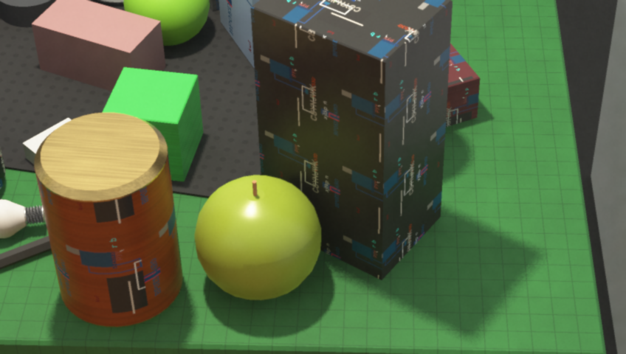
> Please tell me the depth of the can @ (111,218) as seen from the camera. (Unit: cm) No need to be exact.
76 cm
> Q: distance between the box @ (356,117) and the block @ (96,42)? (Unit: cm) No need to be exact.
26 cm
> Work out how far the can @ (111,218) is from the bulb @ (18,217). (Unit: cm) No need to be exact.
13 cm
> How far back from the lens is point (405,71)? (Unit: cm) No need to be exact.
76 cm
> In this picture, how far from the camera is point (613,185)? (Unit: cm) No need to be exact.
191 cm
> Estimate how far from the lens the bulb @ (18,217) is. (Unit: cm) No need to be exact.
87 cm
